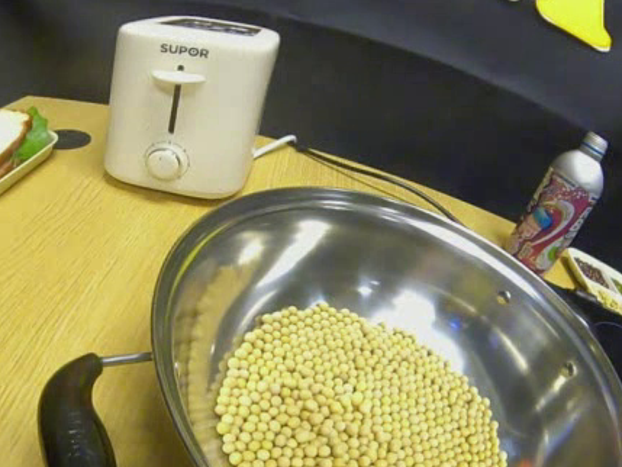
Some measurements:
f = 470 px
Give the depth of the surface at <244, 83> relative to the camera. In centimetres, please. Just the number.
32
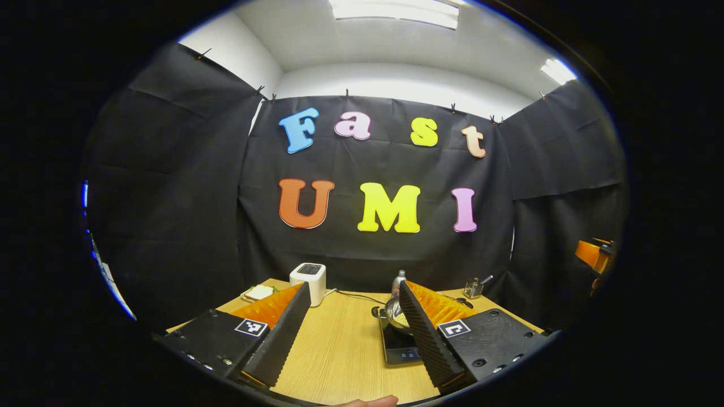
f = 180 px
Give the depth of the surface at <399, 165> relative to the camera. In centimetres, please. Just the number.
109
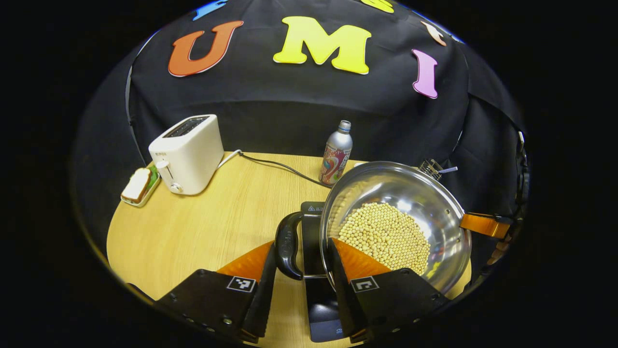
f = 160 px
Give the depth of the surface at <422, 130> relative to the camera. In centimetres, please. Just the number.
65
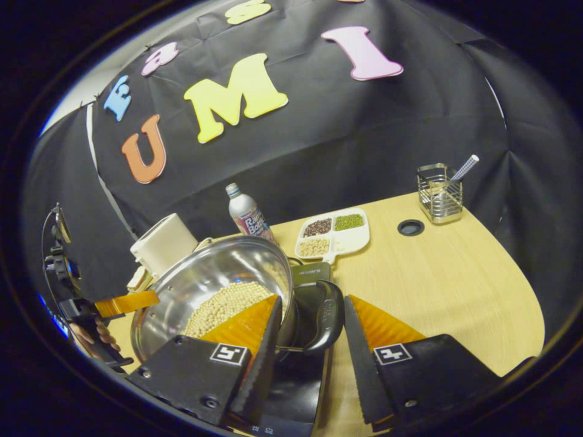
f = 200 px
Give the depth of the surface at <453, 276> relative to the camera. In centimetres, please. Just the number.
20
